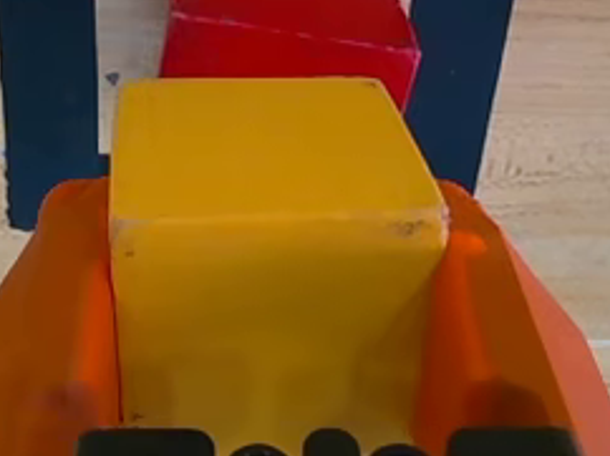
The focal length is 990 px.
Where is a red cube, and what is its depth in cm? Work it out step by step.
Position in the image: (255, 11)
Edges: (172, 4), (415, 36)
Apparent span = √((415 - 172)² + (36 - 4)²) = 245 px
Real span ≈ 3.9 cm
Depth = focal length × real span / apparent span = 990 × 3.9 / 245 = 15.8 cm
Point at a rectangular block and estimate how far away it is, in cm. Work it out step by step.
Position in the image: (278, 225)
Edges: (111, 273), (436, 261)
Apparent span = √((436 - 111)² + (273 - 261)²) = 325 px
Real span ≈ 3.9 cm
Depth = focal length × real span / apparent span = 990 × 3.9 / 325 = 11.9 cm
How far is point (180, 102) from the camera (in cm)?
13.8
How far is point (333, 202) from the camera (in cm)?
11.9
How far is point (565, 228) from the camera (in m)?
0.22
